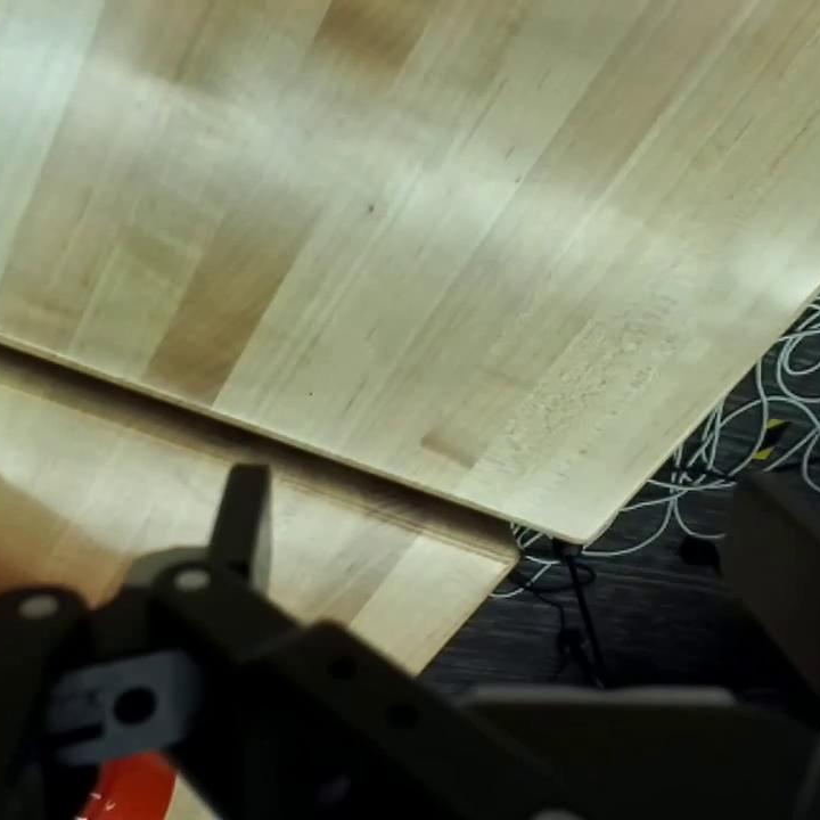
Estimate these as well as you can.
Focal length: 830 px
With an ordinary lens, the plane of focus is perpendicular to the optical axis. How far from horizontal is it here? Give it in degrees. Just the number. 38
